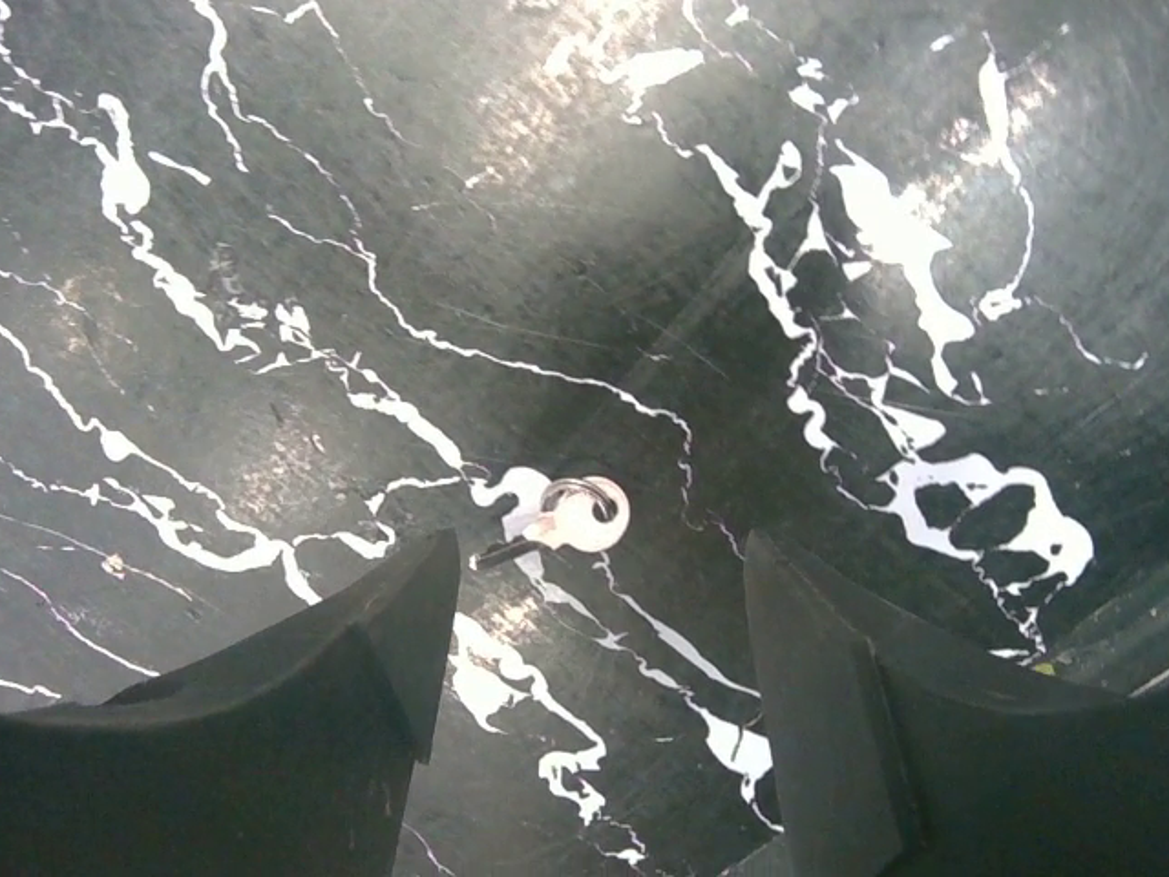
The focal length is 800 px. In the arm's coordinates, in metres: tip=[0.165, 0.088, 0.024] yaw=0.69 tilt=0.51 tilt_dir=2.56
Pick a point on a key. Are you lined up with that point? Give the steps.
Key: pixel (581, 521)
Going straight down, the gripper lands at: (614, 513)
Gap right in the picture ≈ -0.007 m
Gap up in the picture ≈ -0.002 m
Picture right, in the arm's axes = (cos(yaw), sin(yaw)) = (cos(0.69), sin(0.69)) = (0.771, 0.637)
Picture up, in the arm's axes = (-sin(yaw), cos(yaw)) = (-0.637, 0.771)
Move = gap right × picture right + gap up × picture up = -0.007 × (0.771, 0.637) + (-0.002) × (-0.637, 0.771) = (-0.004, -0.006) m
New position = tip + move = (0.165, 0.088) + (-0.004, -0.006) = (0.161, 0.082) m
Distance to move = √((-0.004)² + (-0.006)²) = 0.007 m
Lined up (within 0.02 m)? 0.007 < 0.02, so yes
